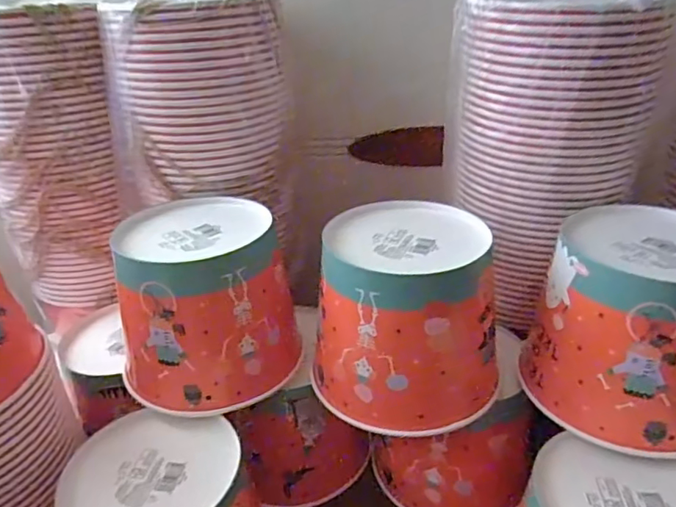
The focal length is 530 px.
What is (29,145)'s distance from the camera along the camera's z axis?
53.2 centimetres

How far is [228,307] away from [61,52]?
12.11 inches

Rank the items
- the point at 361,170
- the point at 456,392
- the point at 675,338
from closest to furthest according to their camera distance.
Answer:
the point at 675,338 → the point at 456,392 → the point at 361,170

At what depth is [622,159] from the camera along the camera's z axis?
1.458ft

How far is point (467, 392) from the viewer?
41.8cm

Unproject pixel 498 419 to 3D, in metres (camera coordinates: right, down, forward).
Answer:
(0.142, 0.147, 0.472)

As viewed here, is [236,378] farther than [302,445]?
No

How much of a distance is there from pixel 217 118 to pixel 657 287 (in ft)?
1.265

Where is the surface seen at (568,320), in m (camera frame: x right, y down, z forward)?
(0.172, 0.050, 0.400)

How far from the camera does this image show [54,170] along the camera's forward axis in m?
0.548

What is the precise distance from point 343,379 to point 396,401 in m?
0.046

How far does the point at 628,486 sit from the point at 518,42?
342 millimetres

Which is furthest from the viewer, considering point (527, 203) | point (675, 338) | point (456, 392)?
point (527, 203)

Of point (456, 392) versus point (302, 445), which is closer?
point (456, 392)

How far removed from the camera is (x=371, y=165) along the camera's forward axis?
69.2cm

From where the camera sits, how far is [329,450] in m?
0.508

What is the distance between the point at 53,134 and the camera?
0.533 metres

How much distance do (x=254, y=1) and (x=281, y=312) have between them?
10.88 inches

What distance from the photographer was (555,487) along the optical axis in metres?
0.382

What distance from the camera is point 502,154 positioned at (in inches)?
18.44

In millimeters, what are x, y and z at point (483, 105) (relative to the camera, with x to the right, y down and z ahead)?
(127, -129, 464)

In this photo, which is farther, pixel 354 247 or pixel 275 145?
pixel 275 145

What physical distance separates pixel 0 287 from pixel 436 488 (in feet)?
1.312
